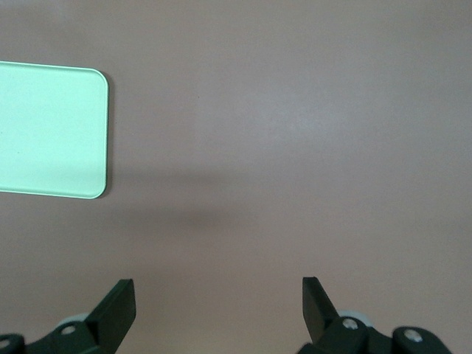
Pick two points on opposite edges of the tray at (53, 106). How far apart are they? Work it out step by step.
Physical size ~ 26.7 cm
Edges: (52, 195), (54, 66)
Size in the image = sqrt((54 - 52)**2 + (195 - 66)**2) = 129 px
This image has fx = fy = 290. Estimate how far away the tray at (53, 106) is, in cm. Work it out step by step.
Distance from the camera = focal length * physical size / size in the image = 290 * 26.7 / 129 = 60.0 cm
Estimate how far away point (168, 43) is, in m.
0.562
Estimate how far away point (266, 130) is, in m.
0.580
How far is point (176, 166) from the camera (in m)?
0.596
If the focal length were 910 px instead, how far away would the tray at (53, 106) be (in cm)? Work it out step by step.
Distance from the camera = focal length * physical size / size in the image = 910 * 26.7 / 129 = 188.3 cm
